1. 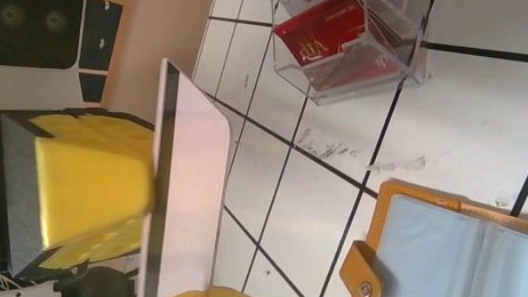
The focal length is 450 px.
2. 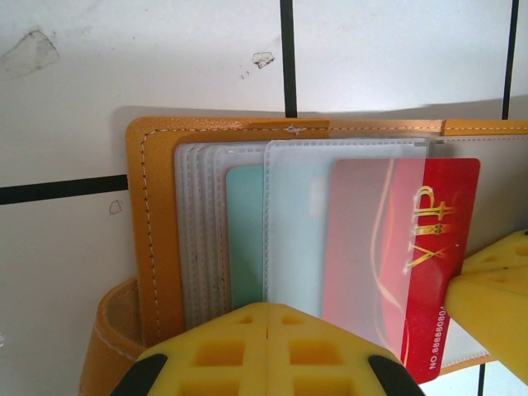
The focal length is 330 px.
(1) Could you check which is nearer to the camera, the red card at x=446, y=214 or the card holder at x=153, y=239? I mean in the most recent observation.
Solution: Pretty sure it's the card holder.
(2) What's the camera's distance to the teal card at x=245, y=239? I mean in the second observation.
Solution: I'd estimate 3.3 in.
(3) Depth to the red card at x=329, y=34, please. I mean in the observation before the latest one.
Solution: 12.0 in or so.
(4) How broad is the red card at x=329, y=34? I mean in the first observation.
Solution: My estimate is 1.4 in.
